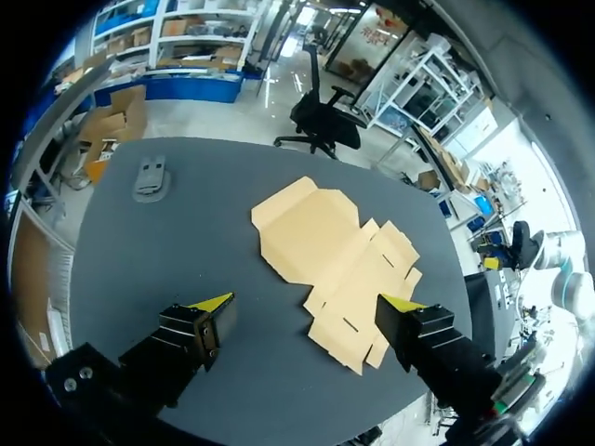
Query: Please verify whether the lens is less than 100 cm from the spot at pixel x=398, y=193.
Result: yes
Query: Check which of the spot at pixel x=396, y=85 and the spot at pixel x=244, y=207 is farther from the camera.
Result: spot at pixel x=396, y=85
Query: Depth reading at the spot at pixel x=149, y=295? (in centimeters)
Result: 21.8
Query: what is distance of the spot at pixel x=458, y=265 to the camera
(in centimeters)
Result: 63.1
Query: From this vantage point, how far off is the spot at pixel x=185, y=223? (in centimeters)
Result: 29.7
Query: depth of the spot at pixel x=293, y=158
(in centimeters)
Result: 47.9
